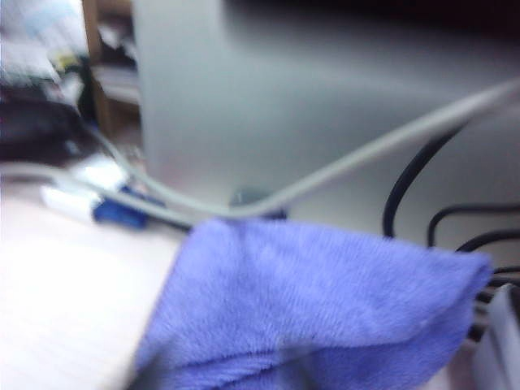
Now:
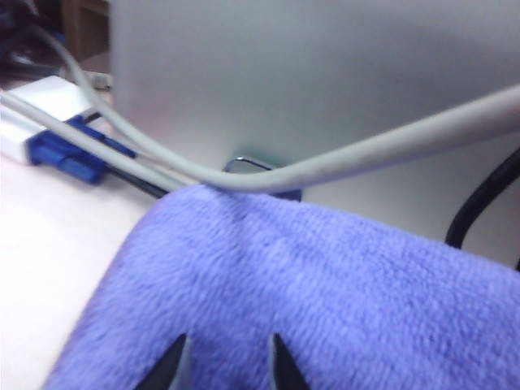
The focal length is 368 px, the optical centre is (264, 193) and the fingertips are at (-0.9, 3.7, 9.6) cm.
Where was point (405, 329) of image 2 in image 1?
[347, 285]
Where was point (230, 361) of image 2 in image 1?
[247, 318]
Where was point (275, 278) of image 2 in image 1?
[267, 266]
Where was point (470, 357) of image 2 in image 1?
[385, 295]
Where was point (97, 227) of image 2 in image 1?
[148, 257]
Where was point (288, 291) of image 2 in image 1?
[275, 273]
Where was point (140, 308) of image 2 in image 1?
[192, 293]
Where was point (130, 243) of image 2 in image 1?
[178, 259]
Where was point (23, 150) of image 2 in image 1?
[90, 214]
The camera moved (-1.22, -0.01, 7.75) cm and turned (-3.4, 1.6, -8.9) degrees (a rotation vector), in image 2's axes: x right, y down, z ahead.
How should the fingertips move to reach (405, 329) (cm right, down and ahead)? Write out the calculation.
Same point in image 1: (347, 285)
Lens distortion: small
Without the rotation = (347, 285) rotated by (3.4, -1.6, 8.9) degrees = (322, 272)
Disparity in x = 322 − 405 = -83 px
Pixels from centre = 322 − 264 = 58 px
Depth = (focal length × move right − pixels from centre × move ahead) / disparity = (368 × (-1.22) − 58 × 7.75) / (-83) = (-448.96 − 449.5) / (-83) = -898.46 / (-83) = 10.8 cm
Right of the camera = (x − centre x) × depth / focal length = (405 − 264) × 10.8 / 368 = 4.1 cm
Down from the camera = (y − centre y) × depth / focal length = (329 − 193) × 10.8 / 368 = 4.0 cm
From the fingertips = (right, down, depth) − fingertips = (4.1, 4.0, 10.8) − (-0.9, 3.7, 9.6) = (5.0, 0.3, 1.2) cm
Between the fingers? maybe
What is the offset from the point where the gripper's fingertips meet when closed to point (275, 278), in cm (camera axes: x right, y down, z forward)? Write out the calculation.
Same point in image 1: (267, 266)
Lens distortion: small
Without the rotation = (267, 266) rotated by (3.4, -1.6, 8.9) degrees = (247, 242)
Disparity in y = 242 − 278 = -36 px
Pixels from centre = 242 − 193 = 49 px
Depth = (focal length × move down − pixels from centre × move ahead) / disparity = (368 × (-0.01) − 49 × 7.75) / (-36) = (-3.68 − 379.75) / (-36) = -383.43 / (-36) = 10.7 cm
Right of the camera = (x − centre x) × depth / focal length = (275 − 264) × 10.7 / 368 = 0.3 cm
Down from the camera = (y − centre y) × depth / focal length = (278 − 193) × 10.7 / 368 = 2.5 cm
From the fingertips = (right, down, depth) − fingertips = (0.3, 2.5, 10.7) − (-0.9, 3.7, 9.6) = (1.2, -1.2, 1.1) cm
Between the fingers? no
